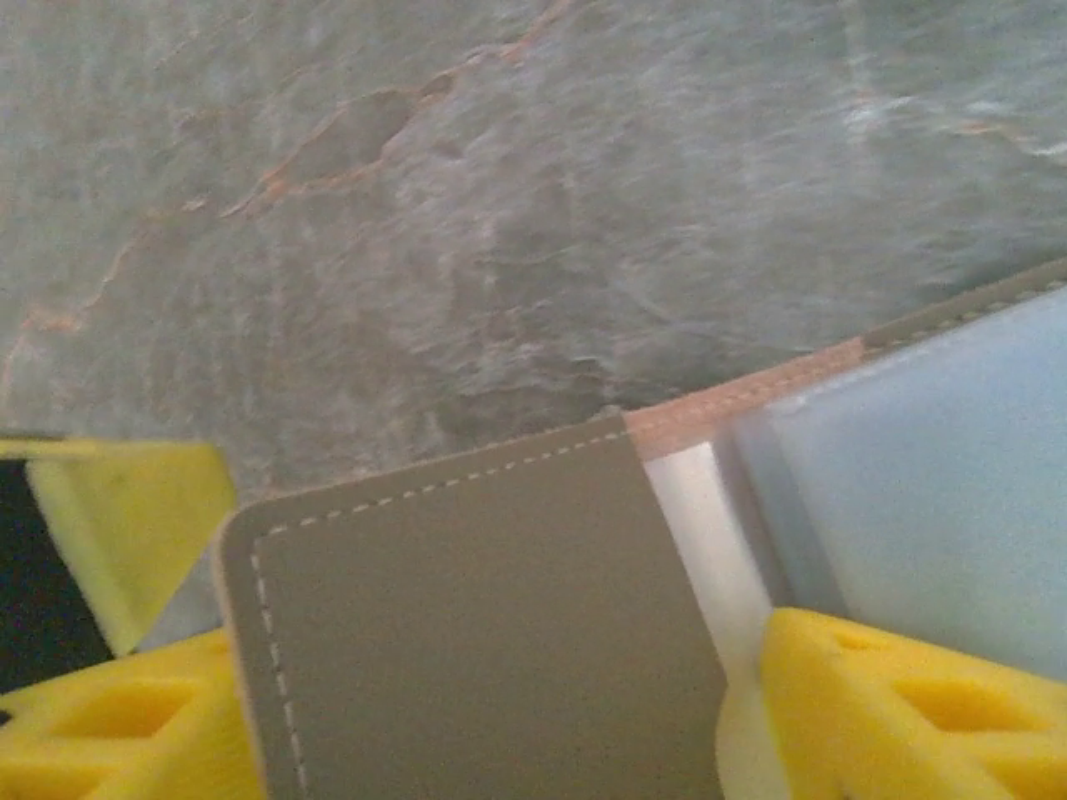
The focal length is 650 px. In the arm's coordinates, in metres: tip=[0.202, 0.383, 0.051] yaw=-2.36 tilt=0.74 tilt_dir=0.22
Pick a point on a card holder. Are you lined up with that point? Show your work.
Card holder: pixel (450, 567)
Where the gripper would land if it went straight down: (655, 572)
Gap right in the picture ≈ 0.008 m (measured in the arm's xy plane; from this camera angle, the point appears left of the landing spot)
Gap up in the picture ≈ 0.020 m
Picture right, in the arm's axes = (cos(yaw), sin(yaw)) = (cos(-2.36), sin(-2.36)) = (-0.710, -0.704)
Picture up, in the arm's axes = (-sin(yaw), cos(yaw)) = (0.704, -0.710)
Move = gap right × picture right + gap up × picture up = 0.008 × (-0.710, -0.704) + 0.020 × (0.704, -0.710) = (0.008, -0.020) m
Goal = tip + move = (0.202, 0.383) + (0.008, -0.020) = (0.210, 0.363) m
Distance to move = √(0.008² + (-0.020)²) = 0.022 m
Lined up (within 0.02 m)? 0.022 ≥ 0.02, so no
